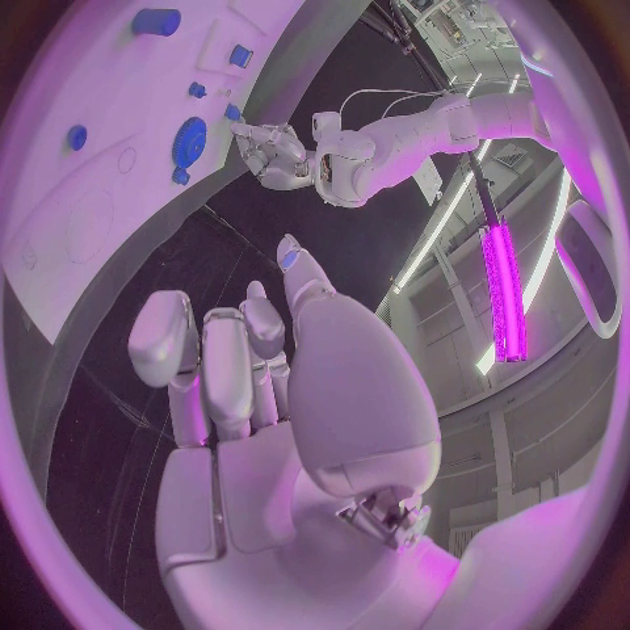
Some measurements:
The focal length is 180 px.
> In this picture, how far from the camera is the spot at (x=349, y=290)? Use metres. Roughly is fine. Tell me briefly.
The spot at (x=349, y=290) sits about 1.2 metres away.
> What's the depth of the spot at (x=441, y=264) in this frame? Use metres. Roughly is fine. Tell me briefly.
I'd say 2.2 metres.
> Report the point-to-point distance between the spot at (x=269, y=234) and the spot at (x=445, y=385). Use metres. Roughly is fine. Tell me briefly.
I'd say 3.0 metres.
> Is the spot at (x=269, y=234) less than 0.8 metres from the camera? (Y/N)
N.
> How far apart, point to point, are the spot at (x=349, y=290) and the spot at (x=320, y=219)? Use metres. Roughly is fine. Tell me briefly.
~0.4 metres
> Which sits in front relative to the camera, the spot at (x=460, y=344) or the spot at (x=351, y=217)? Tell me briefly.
The closer one is the spot at (x=351, y=217).
